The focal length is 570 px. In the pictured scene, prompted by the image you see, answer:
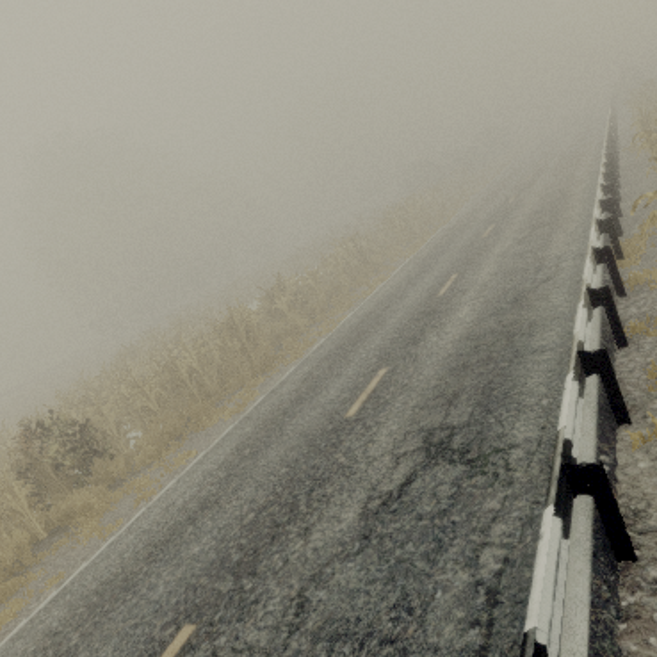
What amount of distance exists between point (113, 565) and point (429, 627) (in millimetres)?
5415

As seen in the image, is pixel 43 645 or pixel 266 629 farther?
pixel 43 645

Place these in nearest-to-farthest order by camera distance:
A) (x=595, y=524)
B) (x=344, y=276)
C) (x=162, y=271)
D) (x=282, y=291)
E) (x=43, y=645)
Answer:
(x=595, y=524), (x=43, y=645), (x=282, y=291), (x=344, y=276), (x=162, y=271)

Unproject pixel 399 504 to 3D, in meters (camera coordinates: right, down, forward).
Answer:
(0.76, 1.86, 5.82)

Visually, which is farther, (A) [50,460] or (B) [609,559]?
(A) [50,460]

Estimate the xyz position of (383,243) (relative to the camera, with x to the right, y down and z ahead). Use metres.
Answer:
(3.07, -4.52, 31.16)

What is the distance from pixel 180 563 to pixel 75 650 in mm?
1368

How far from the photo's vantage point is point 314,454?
8045 millimetres

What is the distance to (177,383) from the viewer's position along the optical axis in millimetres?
15282

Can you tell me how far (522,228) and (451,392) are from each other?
10.6m

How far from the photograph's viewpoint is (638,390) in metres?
6.20

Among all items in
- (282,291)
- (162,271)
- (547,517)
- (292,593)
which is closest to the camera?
(547,517)

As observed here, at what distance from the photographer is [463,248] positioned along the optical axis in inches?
724

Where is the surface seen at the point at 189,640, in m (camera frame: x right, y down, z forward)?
(-1.30, 2.95, 5.22)

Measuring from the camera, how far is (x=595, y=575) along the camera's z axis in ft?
12.9

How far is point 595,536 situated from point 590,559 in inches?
10.6

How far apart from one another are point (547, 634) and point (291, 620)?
8.76ft

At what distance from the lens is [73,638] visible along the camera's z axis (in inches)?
250

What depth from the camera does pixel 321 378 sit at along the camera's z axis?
1179 centimetres

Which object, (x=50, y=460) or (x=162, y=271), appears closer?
(x=50, y=460)
